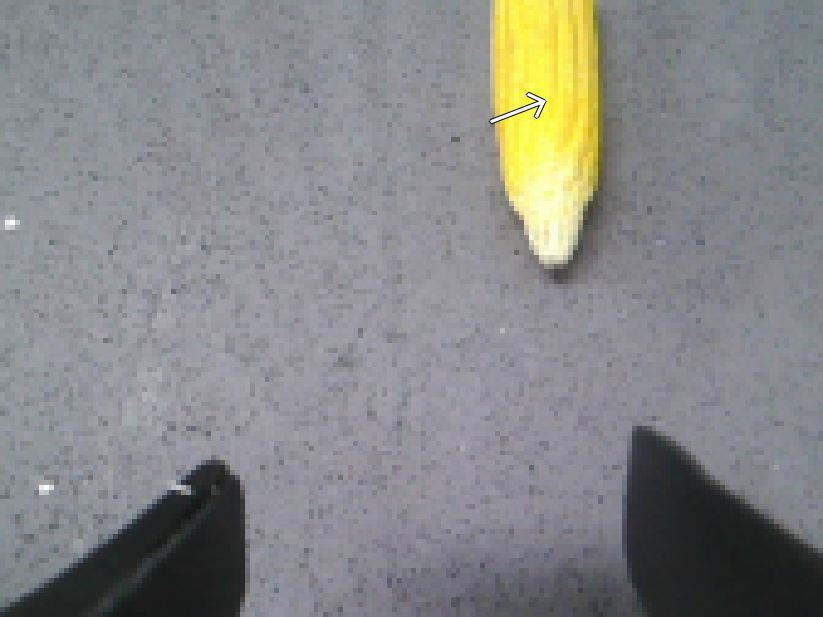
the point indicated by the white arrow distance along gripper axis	9.0 inches
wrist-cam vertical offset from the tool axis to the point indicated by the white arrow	1.8 inches up
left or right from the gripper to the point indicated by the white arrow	right
